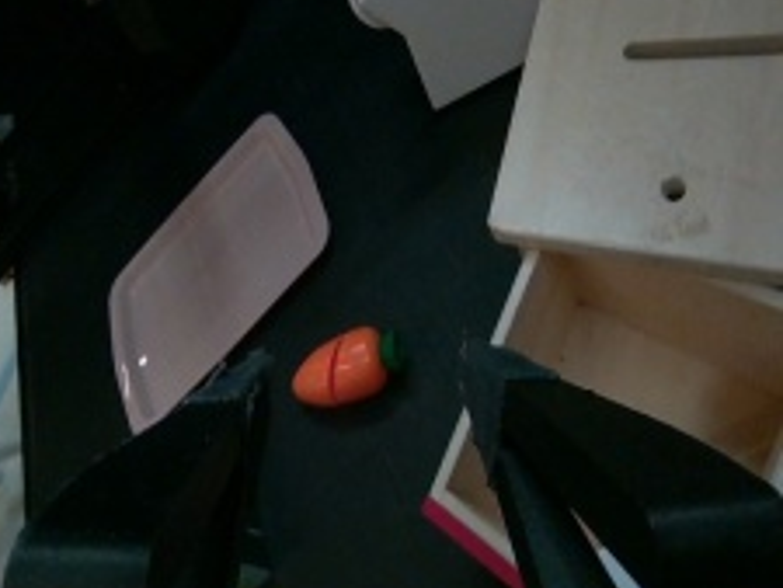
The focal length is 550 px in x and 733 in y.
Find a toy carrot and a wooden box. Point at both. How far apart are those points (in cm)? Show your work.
Toy carrot: pixel (346, 370), depth: about 35.5 cm
Wooden box: pixel (666, 106), depth: about 22.8 cm
Offset in the image plane: about 16.3 cm
Depth offset = 35.5 - 22.8 = 12.7 cm
Straight-line distance = sqrt(offset in the image plane^2 + depth offset^2) = sqrt(16.3^2 + 12.7^2) = 20.7 cm
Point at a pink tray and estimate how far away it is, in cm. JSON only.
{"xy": [214, 269], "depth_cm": 48.9}
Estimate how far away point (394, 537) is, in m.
0.335
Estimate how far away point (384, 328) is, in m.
0.387
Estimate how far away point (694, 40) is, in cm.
23.1
